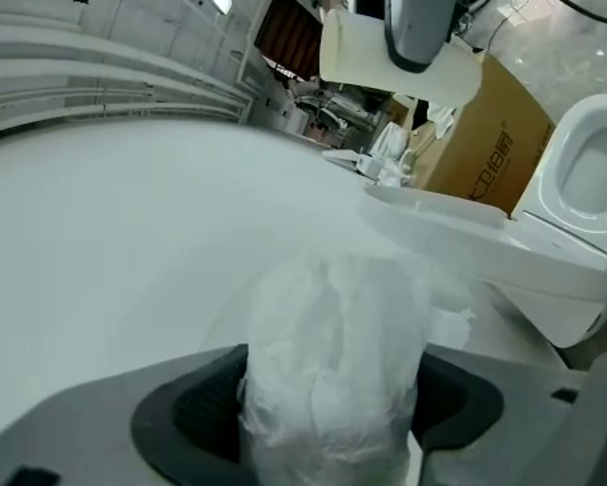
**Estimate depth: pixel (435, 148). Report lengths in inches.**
24.5 inches

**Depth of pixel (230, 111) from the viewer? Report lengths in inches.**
110.9 inches

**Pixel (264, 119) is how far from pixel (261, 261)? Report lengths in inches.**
195.7 inches

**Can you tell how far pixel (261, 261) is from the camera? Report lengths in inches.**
13.3 inches

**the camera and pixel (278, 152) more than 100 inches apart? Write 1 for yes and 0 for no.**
0

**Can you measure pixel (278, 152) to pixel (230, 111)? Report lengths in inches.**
86.9 inches

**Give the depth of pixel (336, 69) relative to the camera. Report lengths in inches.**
3.3 inches

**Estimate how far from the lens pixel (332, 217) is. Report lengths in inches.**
25.2 inches

